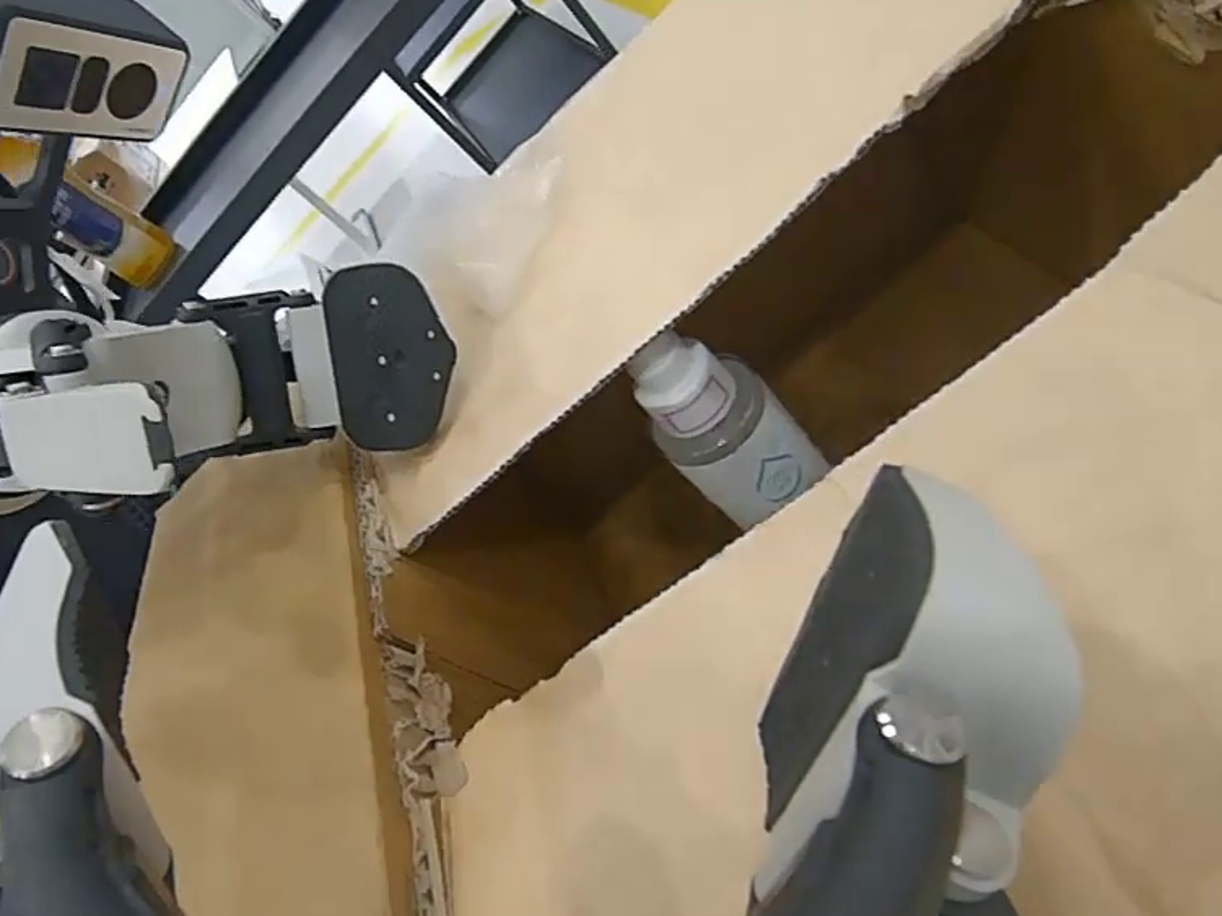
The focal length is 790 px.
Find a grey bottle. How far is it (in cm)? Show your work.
Position in the image: (734, 427)
Endpoints: (671, 463), (766, 384)
Apparent size = √((766 − 671)² + (463 − 384)²) = 124 px
Physical size ≈ 3.9 cm
Depth = focal length × physical size ÷ apparent size = 790 × 3.9 ÷ 124 = 24.8 cm
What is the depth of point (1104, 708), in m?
0.103
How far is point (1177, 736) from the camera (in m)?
0.096
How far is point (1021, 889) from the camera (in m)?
0.101
